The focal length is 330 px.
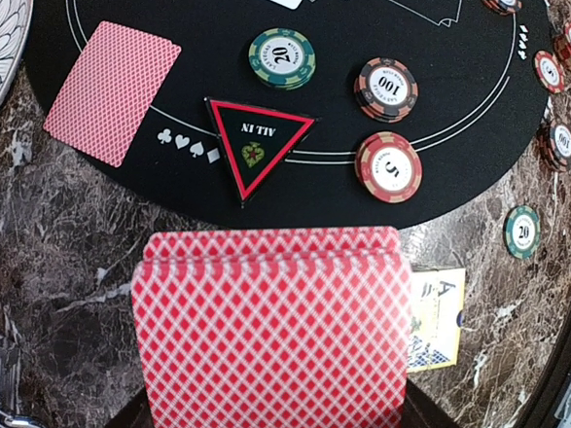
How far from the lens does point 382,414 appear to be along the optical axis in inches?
2.77

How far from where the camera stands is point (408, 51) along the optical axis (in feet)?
0.667

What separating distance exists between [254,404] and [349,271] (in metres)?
0.037

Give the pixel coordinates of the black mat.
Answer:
(474, 125)

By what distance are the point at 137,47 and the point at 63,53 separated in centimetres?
6.1

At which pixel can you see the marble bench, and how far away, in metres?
(57, 271), 0.183 metres

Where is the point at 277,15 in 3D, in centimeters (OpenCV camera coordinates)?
(-0.4, -13.3, 19.6)

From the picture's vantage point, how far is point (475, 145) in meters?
0.206

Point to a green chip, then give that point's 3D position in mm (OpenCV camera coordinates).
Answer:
(283, 58), at (-1, -93, 186)

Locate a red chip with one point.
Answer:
(388, 166)

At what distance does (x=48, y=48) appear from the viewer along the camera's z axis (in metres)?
0.182

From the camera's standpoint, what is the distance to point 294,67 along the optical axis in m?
0.186

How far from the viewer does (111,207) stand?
0.187m

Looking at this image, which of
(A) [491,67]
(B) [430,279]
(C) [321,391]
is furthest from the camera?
(A) [491,67]

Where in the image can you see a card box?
[437,315]

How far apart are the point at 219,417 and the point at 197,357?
0.017 meters

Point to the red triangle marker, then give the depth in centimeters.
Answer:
[260,144], 18.3 centimeters

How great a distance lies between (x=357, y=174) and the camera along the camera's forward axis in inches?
7.63

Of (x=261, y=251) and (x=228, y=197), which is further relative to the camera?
(x=228, y=197)

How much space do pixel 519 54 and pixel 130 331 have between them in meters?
0.365

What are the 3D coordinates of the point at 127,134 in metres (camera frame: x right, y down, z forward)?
(-0.097, -0.049, 0.186)

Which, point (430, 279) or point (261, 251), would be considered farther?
point (430, 279)

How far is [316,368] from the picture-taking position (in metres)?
0.069
